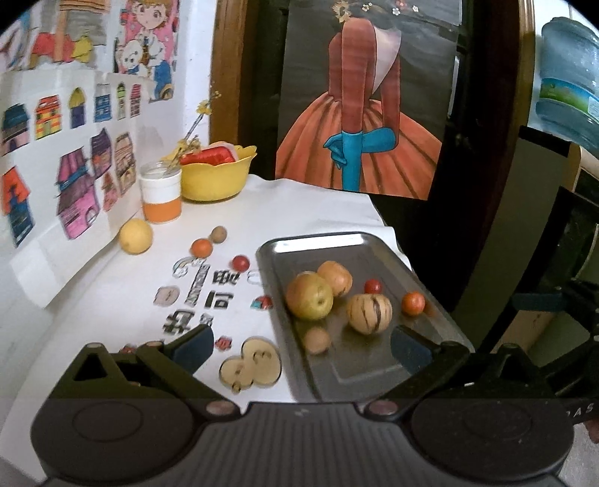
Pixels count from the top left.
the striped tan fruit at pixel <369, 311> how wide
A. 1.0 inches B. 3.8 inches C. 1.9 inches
C.
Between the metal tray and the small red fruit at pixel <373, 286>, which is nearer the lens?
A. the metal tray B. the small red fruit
A.
